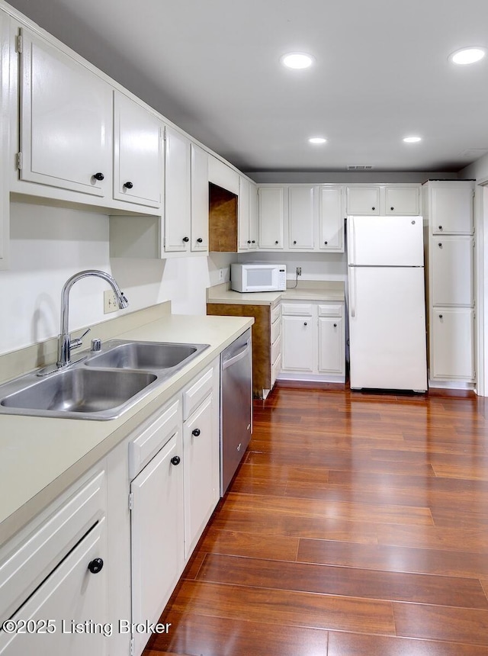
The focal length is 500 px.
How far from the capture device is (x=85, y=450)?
1173mm

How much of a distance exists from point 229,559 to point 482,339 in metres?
3.62

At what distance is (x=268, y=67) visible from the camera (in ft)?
8.07

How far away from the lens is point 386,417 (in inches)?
165

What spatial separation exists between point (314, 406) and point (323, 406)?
0.30 feet

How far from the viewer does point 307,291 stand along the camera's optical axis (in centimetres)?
566

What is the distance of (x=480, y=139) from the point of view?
13.3 ft

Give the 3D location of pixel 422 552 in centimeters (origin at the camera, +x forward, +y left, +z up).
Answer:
(229, -82, -103)

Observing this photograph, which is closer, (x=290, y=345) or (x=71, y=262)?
(x=71, y=262)

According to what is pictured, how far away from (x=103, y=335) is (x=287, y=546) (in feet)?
4.43

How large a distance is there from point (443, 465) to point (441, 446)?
35 centimetres

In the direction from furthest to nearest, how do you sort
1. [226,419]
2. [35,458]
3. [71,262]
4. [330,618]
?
[226,419] → [71,262] → [330,618] → [35,458]

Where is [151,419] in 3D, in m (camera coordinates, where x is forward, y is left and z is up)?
(1.61, 0.30, -0.29)

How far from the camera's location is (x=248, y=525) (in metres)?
2.52

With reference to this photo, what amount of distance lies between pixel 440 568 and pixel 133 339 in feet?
5.76

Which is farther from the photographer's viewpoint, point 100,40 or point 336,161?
point 336,161

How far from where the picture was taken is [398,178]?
18.4ft

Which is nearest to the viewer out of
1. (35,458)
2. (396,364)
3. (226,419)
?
(35,458)

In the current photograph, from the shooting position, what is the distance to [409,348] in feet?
16.0

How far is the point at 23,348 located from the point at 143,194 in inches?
34.9

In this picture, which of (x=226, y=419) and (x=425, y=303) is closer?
(x=226, y=419)

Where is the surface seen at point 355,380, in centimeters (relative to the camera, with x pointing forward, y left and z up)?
(497, -111, -52)

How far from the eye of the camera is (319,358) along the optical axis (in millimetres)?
5195
